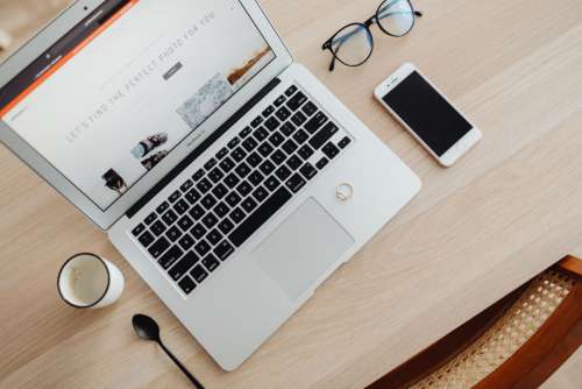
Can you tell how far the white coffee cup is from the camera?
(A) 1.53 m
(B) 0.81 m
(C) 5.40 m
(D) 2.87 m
B
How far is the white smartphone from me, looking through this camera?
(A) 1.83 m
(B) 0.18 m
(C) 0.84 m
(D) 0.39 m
C
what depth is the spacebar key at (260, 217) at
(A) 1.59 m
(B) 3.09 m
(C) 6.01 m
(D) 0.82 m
D
